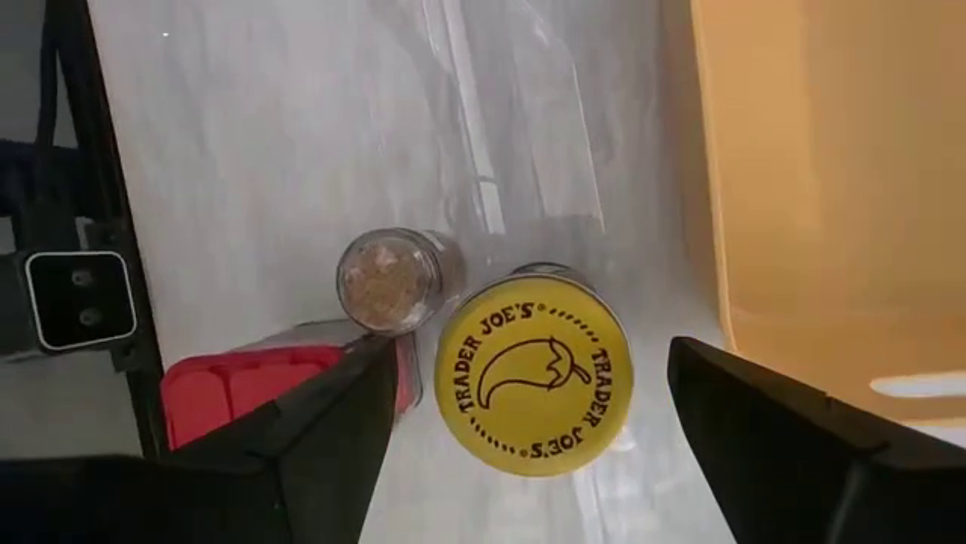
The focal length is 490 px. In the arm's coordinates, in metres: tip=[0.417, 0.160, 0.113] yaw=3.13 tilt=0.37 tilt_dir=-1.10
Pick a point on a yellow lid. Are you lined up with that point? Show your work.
Yellow lid: pixel (535, 370)
Going straight down, the gripper lands at: (541, 351)
Error right in the image ~ -0.001 m
Error up in the image ~ -0.005 m
Image right, in the arm's axes = (cos(yaw), sin(yaw)) = (cos(3.13), sin(3.13)) = (-1.000, 0.012)
Image up, in the arm's axes = (-sin(yaw), cos(yaw)) = (-0.012, -1.000)
Move = error right * image right + error up * image up = -0.001 * (-1.000, 0.012) + (-0.005) * (-0.012, -1.000) = (0.001, 0.005) m
Goal = tip + move = (0.417, 0.160) + (0.001, 0.005) = (0.418, 0.165) m
Distance to move = sqrt(0.001**2 + 0.005**2) = 0.005 m
Lined up (within 0.02 m)? 0.005 < 0.02, so yes
